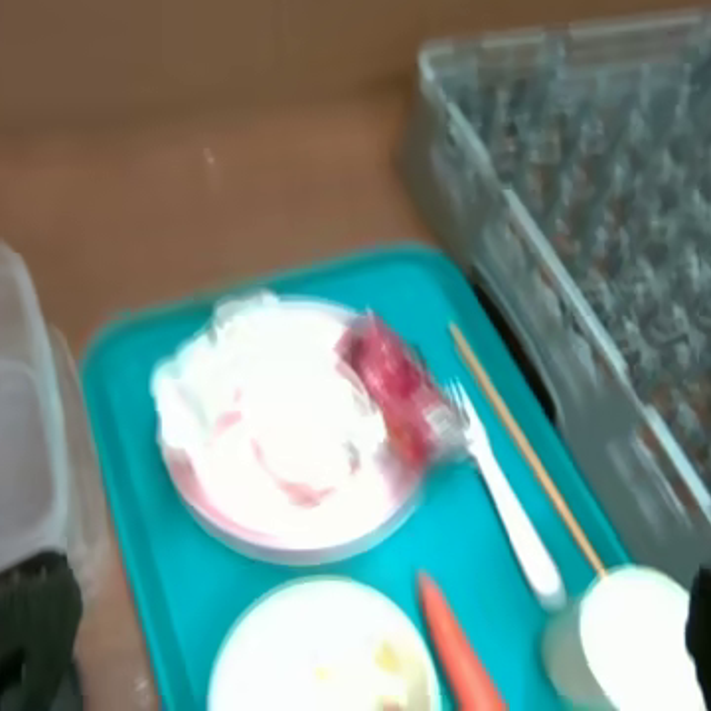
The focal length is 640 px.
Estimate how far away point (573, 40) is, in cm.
59.5
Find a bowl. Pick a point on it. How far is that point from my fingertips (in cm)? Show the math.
Where the fingertips would meet: pixel (378, 584), depth ≈ 9.5 cm
Bowl: pixel (324, 662), depth ≈ 37.0 cm
Ahead = object depth − fingertip depth = 37.0 − 9.5 = 27.5 cm
Right of the fingertips ≈ -3.4 cm
Down from the fingertips ≈ 14.3 cm
Straight-line distance = √(ahead² + right² + down²) = √(27.5² + (-3.4)² + 14.3²) = 31.2 cm
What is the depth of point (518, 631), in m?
0.41
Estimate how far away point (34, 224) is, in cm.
51.2
